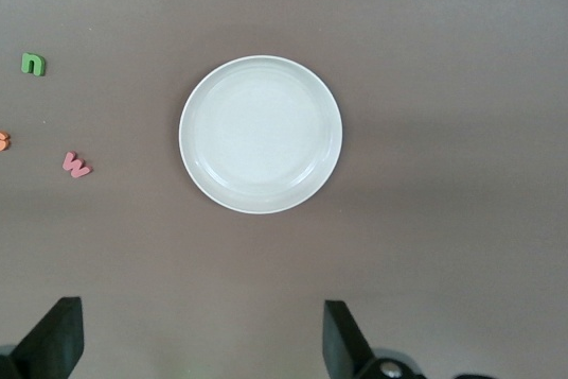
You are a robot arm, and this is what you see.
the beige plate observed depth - 0.520 m
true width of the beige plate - 0.201 m
